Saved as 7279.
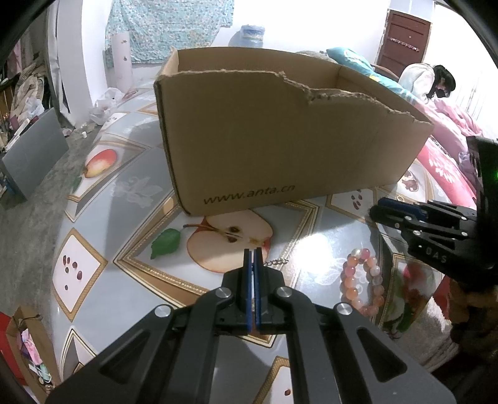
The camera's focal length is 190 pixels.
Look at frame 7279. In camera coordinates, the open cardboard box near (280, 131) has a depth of 0.107 meters.
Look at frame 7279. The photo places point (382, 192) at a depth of 0.208 meters.
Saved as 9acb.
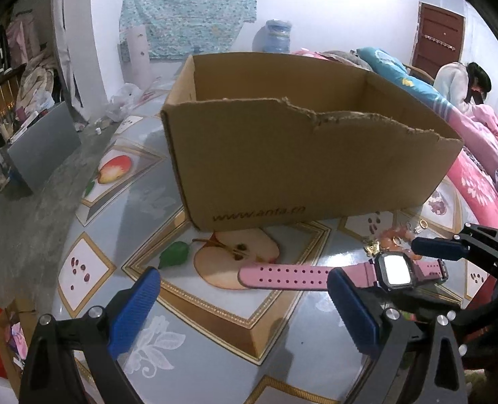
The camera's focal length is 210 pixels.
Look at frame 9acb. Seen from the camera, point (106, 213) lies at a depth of 0.179 meters.
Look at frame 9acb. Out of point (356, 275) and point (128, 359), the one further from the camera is point (356, 275).
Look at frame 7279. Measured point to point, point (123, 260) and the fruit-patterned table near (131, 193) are 0.072 meters apart.
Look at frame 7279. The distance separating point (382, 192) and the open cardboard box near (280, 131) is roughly 0.188 meters.
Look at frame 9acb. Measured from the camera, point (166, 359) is 0.102 meters away.
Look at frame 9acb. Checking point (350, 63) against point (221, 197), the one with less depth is point (221, 197).
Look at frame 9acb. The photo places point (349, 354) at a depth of 0.108 meters.
